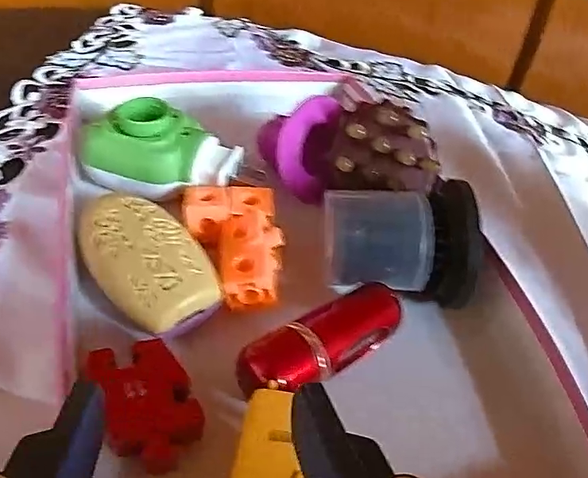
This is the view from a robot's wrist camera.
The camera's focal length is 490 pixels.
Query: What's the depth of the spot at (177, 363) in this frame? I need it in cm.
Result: 16 centimeters
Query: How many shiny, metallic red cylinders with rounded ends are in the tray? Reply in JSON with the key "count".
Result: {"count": 1}
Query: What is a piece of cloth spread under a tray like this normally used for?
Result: It is normally used to cover and protect a surface or make it look nicer.
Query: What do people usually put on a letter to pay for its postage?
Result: A stamp
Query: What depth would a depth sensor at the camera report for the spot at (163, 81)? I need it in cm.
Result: 28 centimeters
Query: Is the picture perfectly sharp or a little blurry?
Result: A little blurry
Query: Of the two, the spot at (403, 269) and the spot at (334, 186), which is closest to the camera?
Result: the spot at (403, 269)
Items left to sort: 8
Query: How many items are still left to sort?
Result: 8 items
